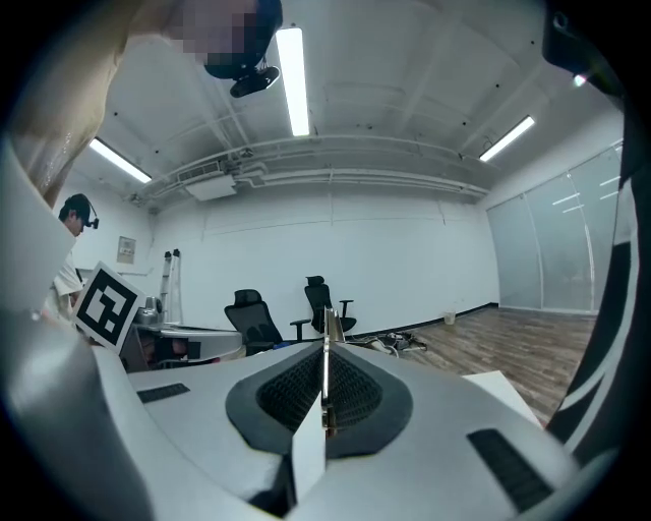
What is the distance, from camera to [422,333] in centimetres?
218.2

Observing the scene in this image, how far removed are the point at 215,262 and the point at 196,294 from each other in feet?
2.42

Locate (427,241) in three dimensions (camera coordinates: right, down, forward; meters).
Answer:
(1.944, -0.441, 2.624)

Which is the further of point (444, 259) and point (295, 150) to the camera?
point (444, 259)

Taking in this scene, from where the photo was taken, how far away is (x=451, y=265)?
2.58m

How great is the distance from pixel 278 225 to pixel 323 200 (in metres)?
0.92

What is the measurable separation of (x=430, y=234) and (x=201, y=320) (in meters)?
4.66

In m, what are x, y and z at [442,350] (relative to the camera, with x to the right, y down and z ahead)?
(1.504, 1.114, 1.545)

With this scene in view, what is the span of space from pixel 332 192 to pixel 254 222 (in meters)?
1.50

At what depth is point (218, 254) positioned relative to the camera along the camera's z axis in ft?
7.98

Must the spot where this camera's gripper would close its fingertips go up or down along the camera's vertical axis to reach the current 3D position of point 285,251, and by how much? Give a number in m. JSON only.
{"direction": "up", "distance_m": 0.264}

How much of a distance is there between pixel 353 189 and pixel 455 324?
10.313 ft

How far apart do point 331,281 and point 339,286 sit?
0.16 meters

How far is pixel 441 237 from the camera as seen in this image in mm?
2640

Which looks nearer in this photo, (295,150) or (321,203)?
(295,150)

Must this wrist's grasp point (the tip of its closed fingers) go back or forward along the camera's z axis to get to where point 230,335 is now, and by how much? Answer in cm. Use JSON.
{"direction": "forward", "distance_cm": 6.3}

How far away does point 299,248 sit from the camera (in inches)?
99.06

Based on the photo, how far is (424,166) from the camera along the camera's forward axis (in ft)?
8.39

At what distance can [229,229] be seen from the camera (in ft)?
8.18

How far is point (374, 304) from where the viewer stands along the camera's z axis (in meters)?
2.48

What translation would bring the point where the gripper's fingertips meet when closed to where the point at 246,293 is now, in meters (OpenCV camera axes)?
(-0.832, 0.252, 1.381)

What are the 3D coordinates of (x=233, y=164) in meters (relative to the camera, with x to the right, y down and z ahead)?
(-1.543, -1.661, 2.040)

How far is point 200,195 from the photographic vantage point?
7.162 ft

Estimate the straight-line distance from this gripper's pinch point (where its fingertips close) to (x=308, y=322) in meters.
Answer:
1.50
